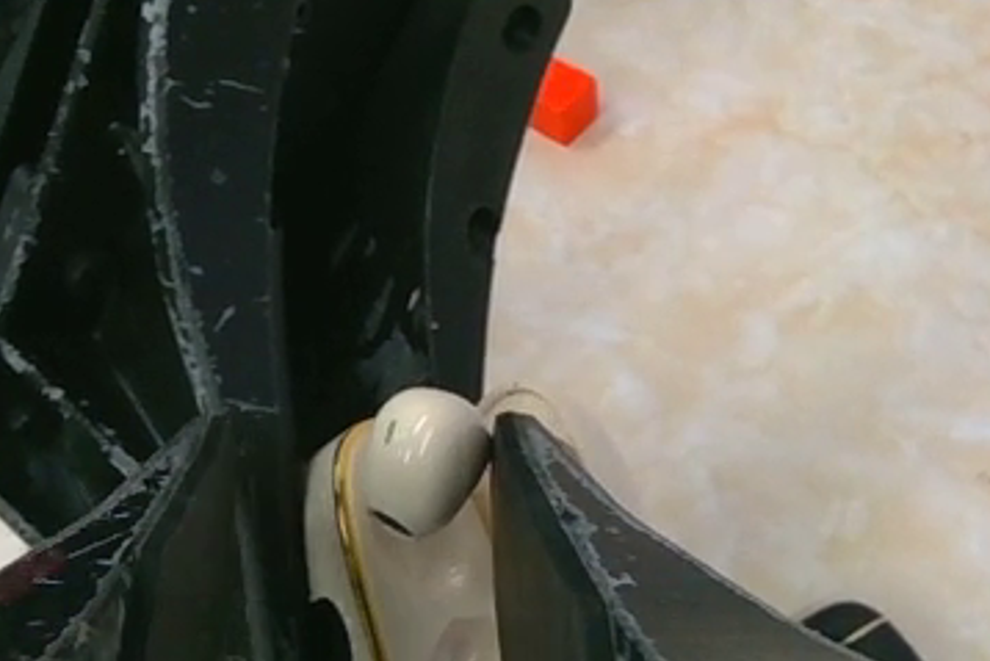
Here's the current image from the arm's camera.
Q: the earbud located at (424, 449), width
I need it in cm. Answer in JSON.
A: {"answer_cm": 1.5}
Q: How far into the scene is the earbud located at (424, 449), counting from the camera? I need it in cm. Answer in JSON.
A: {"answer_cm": 14.6}
